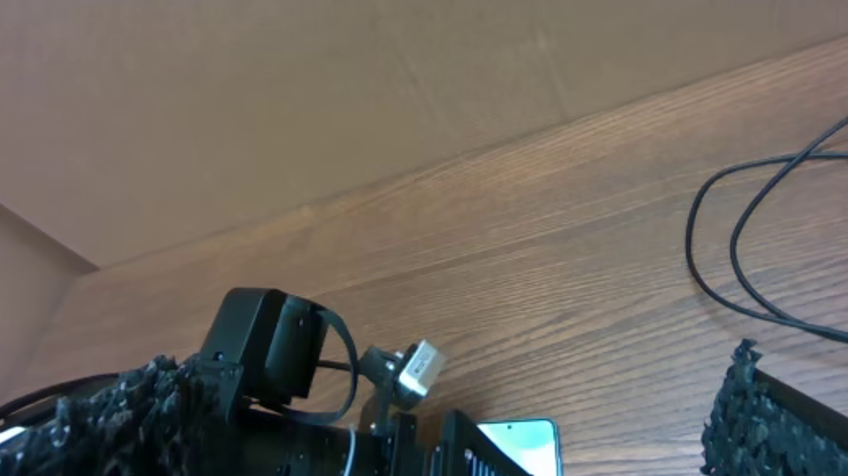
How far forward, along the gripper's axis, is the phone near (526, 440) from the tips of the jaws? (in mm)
227 mm
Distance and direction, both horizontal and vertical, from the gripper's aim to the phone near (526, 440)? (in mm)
49 mm right and 278 mm down
